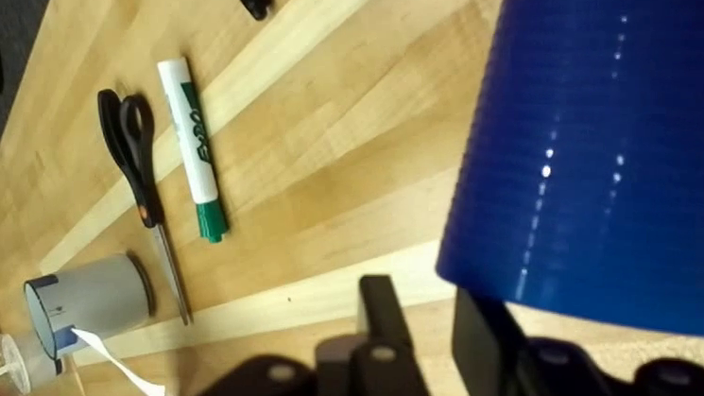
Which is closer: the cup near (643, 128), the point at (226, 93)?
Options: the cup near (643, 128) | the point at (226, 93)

the cup near (643, 128)

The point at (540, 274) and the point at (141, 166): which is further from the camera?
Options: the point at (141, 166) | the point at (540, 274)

the point at (141, 166)

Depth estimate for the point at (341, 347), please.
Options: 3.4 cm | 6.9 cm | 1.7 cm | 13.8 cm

13.8 cm

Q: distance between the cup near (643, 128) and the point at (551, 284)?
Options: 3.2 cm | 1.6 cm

3.2 cm

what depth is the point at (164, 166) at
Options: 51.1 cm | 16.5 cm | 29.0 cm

51.1 cm

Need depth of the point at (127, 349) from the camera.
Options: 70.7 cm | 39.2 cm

70.7 cm

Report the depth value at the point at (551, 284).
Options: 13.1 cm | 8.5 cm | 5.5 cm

13.1 cm

